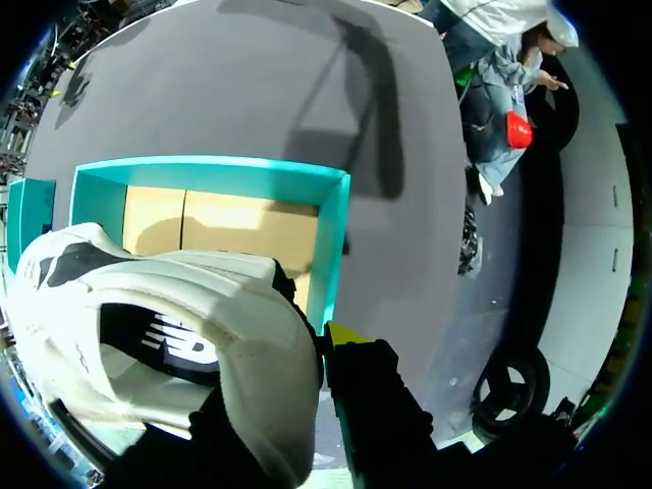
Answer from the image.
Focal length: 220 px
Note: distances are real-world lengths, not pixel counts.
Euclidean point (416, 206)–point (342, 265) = 16.3 centimetres
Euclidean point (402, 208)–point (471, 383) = 233.7 centimetres
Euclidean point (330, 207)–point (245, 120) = 22.1 centimetres
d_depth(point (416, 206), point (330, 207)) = 11.8 centimetres
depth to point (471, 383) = 144.5 centimetres
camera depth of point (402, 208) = 33.8 centimetres
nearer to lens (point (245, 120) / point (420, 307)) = point (245, 120)
